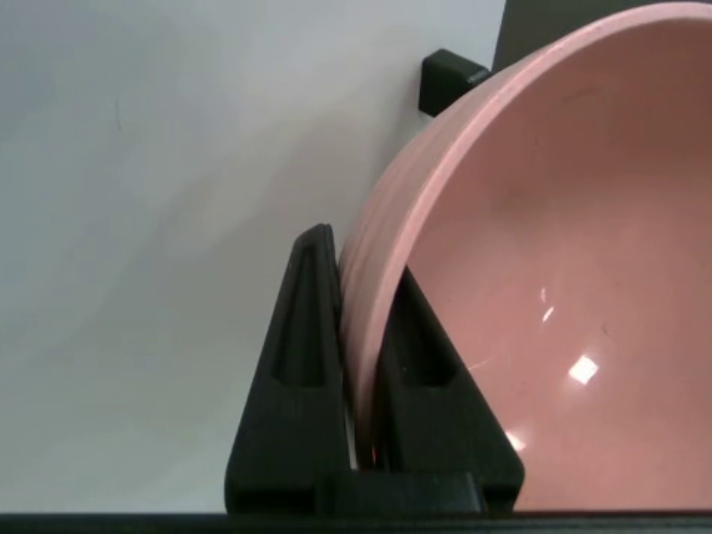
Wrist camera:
The distance separating the bowl near (579, 282) and point (708, 401) is roughly 0.06 m.
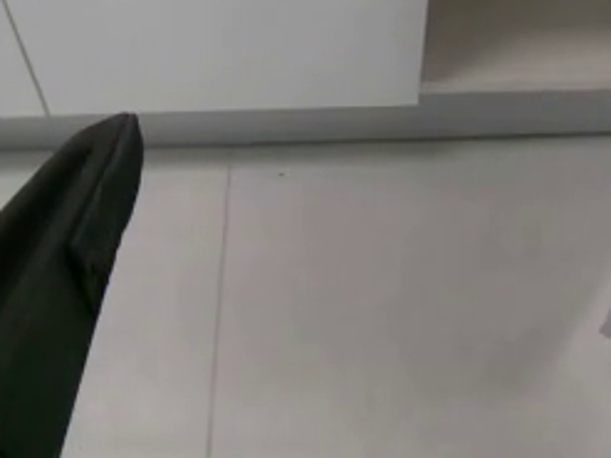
The distance separating point (38, 92) and point (419, 389) is roughly 0.48 m.
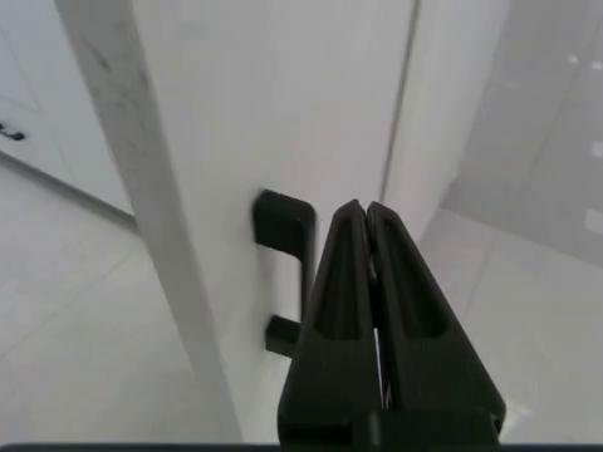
The distance separating the black door handle near (283, 220) and point (89, 419) is roughly 0.82 m.
